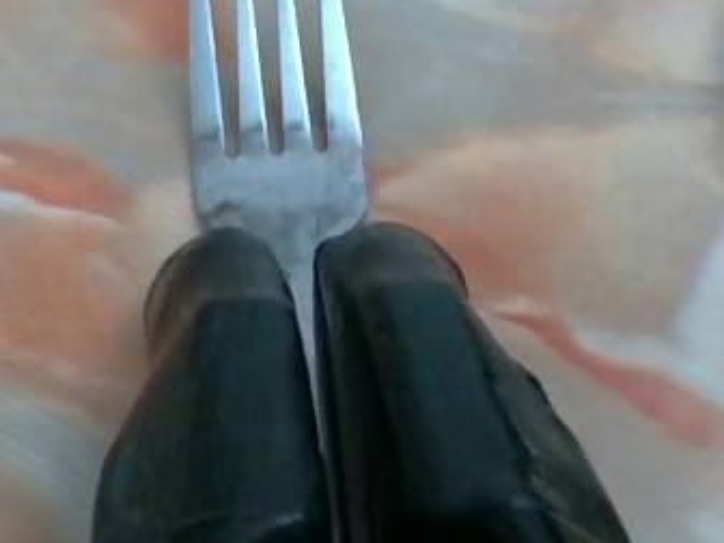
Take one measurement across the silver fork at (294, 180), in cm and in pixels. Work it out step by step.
Actual size ≈ 2.5 cm
Endpoints: (192, 183), (364, 179)
Size in pixels = √((364 - 192)² + (183 - 179)²) = 172 px
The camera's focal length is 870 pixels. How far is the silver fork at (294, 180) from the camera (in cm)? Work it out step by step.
Distance from the camera = focal length × actual size / size in pixels = 870 × 2.5 / 172 = 12.6 cm
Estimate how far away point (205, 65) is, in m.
0.14
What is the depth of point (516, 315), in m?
0.11
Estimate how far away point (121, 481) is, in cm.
8.1
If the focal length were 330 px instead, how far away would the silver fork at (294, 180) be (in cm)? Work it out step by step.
Distance from the camera = focal length × actual size / size in pixels = 330 × 2.5 / 172 = 4.8 cm
